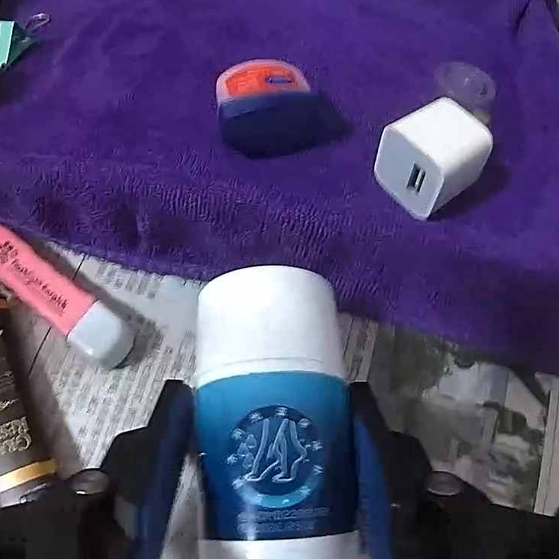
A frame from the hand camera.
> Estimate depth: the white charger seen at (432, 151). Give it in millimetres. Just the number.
130
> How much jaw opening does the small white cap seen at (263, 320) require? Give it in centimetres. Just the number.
3.3
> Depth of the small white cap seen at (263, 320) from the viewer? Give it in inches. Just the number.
4.0
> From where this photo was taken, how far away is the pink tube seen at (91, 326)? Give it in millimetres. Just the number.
125
